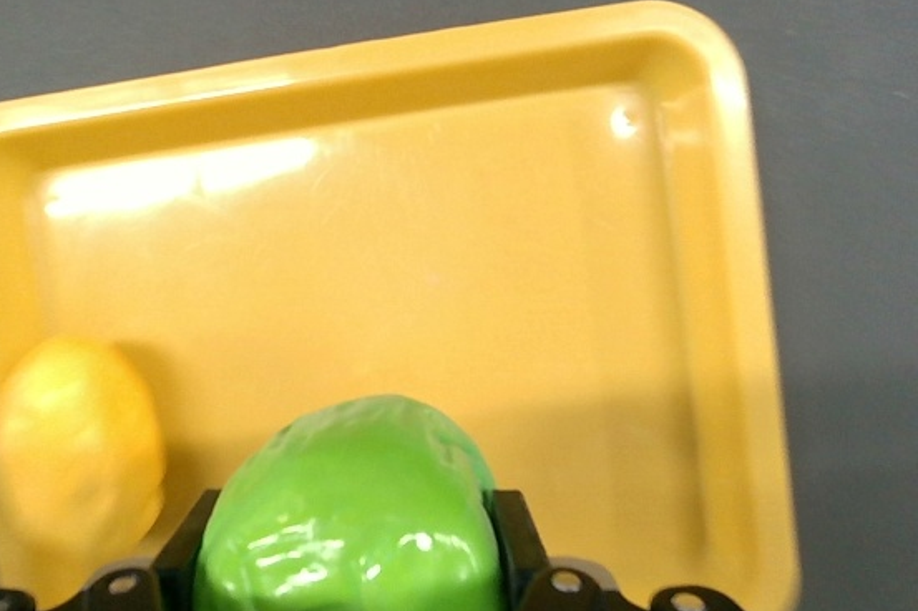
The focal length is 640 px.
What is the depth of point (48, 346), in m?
0.247
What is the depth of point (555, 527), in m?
0.281
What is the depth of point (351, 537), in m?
0.120
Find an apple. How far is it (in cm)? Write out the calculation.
Location: (349, 557)
Edge pixels: (201, 546), (498, 546)
Span in the image = 498 - 201 = 297 px
True span ≈ 5.9 cm
Depth = focal length · true span / span in the image = 640 · 5.9 / 297 = 12.7 cm
